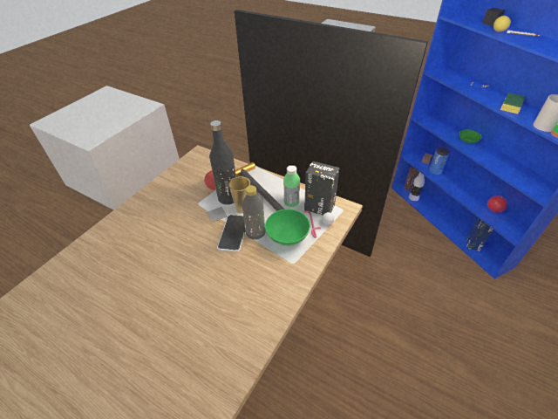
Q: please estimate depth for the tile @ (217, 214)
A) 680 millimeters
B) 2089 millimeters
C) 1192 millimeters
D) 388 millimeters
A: C)
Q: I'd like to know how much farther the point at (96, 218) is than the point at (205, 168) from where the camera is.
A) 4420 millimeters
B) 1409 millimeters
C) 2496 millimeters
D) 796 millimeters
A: D)
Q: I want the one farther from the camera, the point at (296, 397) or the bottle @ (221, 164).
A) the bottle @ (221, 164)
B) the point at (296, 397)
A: B)
